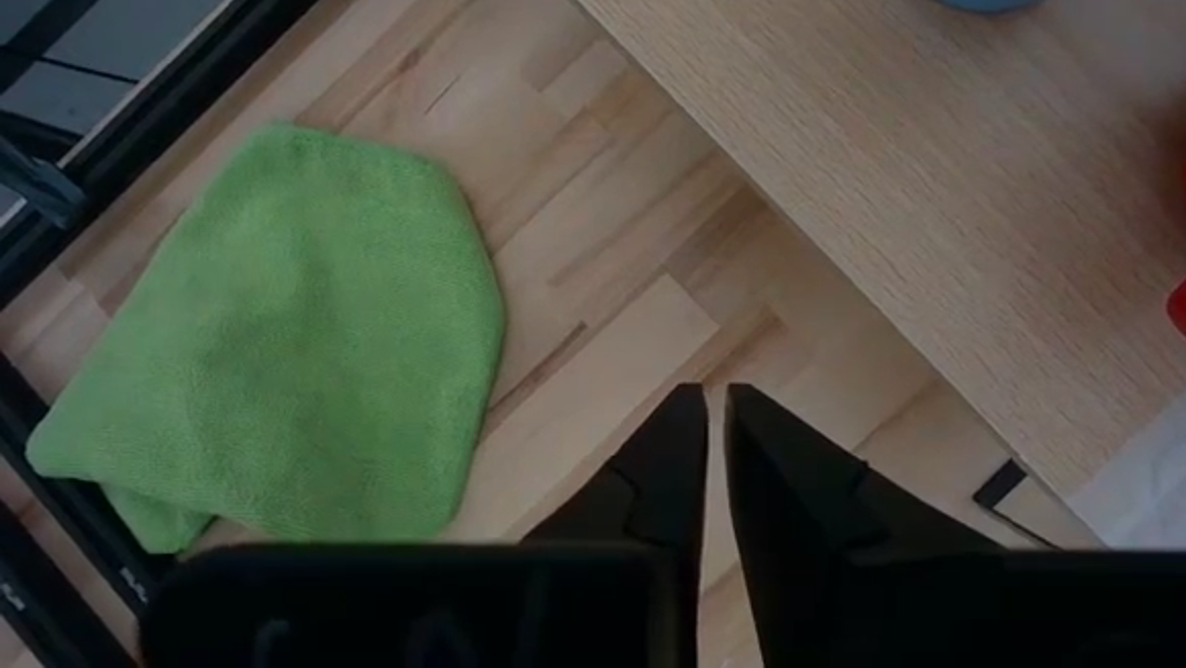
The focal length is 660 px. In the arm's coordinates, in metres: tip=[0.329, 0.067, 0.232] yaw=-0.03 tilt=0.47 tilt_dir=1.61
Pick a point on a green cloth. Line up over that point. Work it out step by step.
Green cloth: pixel (288, 331)
Spot straight below the gripper: (697, 396)
Error right in the image ≈ -0.212 m
Error up in the image ≈ 0.034 m
Image right, in the arm's axes = (cos(yaw), sin(yaw)) = (cos(-0.03), sin(-0.03)) = (1.000, -0.030)
Image up, in the arm's axes = (-sin(yaw), cos(yaw)) = (0.030, 1.000)
Move = error right · image right + error up · image up = -0.212 · (1.000, -0.030) + 0.034 · (0.030, 1.000) = (-0.211, 0.040) m
Target = tip + move = (0.329, 0.067) + (-0.211, 0.040) = (0.118, 0.107) m
Length of the move = √((-0.211)² + 0.040²) = 0.215 m
Lined up before moving (within 0.02 m)? 0.215 ≥ 0.02, so no
